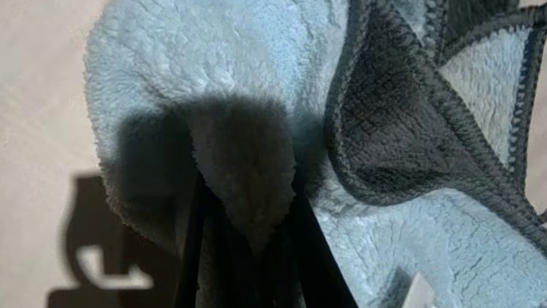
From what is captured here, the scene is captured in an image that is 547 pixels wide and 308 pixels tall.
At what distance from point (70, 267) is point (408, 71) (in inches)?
4.82

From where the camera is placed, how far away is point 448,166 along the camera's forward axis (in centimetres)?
14.7

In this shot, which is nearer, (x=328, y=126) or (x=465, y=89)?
(x=328, y=126)

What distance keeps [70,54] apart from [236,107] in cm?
7.5

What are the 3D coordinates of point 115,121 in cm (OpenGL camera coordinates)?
(-4.0, 0.8, -11.8)

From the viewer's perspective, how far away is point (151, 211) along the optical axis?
0.123 metres

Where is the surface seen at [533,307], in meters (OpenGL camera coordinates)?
(0.082, -0.049, -0.159)

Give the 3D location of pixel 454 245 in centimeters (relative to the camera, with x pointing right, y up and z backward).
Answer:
(5.5, -2.8, -15.2)

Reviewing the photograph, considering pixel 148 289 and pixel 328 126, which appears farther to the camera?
pixel 148 289

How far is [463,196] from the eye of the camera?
0.495 ft

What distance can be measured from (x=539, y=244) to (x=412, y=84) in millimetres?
69

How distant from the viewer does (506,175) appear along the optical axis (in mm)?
155

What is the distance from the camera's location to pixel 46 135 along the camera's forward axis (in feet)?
0.494

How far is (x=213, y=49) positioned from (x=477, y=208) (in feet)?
0.311

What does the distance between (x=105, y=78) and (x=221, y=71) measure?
0.031 metres

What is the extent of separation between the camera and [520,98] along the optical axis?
0.162m

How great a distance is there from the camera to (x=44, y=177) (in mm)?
151

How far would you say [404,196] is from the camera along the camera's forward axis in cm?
14.3

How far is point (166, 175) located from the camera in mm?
120

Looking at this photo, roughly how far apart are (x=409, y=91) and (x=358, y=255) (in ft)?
0.160
